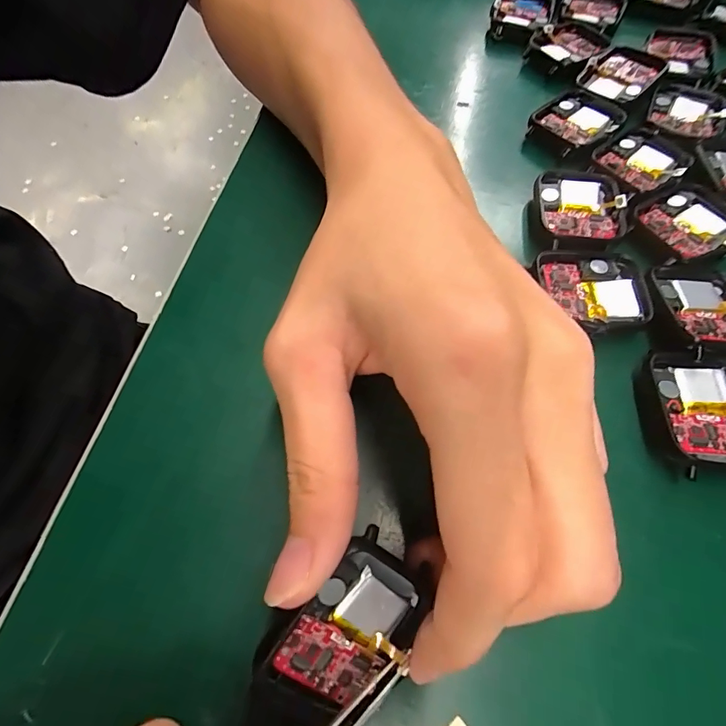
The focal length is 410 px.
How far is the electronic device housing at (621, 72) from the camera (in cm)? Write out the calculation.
Endpoints: (576, 83), (666, 63)
Real span ≈ 5.2 cm
Span in the image = √((666 - 576)² + (83 - 63)²) = 92 px
Distance from the camera = focal length × real span / span in the image = 410 × 5.2 / 92 = 23.2 cm
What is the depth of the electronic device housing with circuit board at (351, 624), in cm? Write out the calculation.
Endpoints: (390, 552), (246, 725)
Real span ≈ 6.0 cm
Span in the image = √((390 - 246)² + (725 - 552)²) = 225 px
Distance from the camera = focal length × real span / span in the image = 410 × 6.0 / 225 = 10.9 cm
